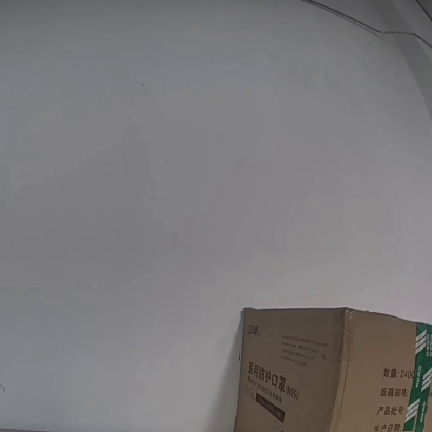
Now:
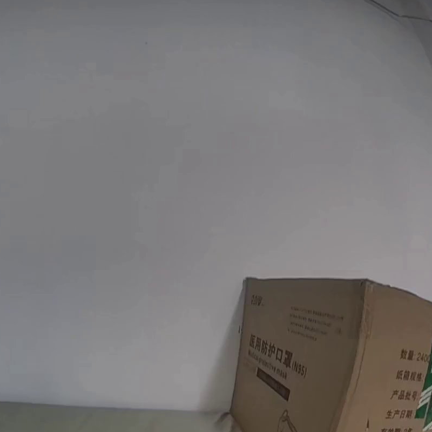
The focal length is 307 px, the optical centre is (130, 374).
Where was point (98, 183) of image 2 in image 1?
[103, 225]
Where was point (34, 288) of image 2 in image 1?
[46, 324]
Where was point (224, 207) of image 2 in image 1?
[220, 242]
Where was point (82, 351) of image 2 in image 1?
[92, 382]
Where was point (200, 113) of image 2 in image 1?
[195, 153]
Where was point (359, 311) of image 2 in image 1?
[340, 337]
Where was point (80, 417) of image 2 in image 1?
out of view
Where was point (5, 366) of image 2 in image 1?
[20, 397]
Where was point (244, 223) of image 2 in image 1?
[240, 257]
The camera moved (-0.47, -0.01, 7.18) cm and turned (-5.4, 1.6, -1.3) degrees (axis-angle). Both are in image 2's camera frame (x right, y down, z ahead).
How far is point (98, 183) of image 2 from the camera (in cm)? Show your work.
Match in image 1: (103, 225)
Lens distortion: too large to triangulate
Depth: about 89.7 cm
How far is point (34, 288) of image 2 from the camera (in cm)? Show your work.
Match in image 1: (46, 324)
Lens distortion: too large to triangulate
Depth: about 99.5 cm
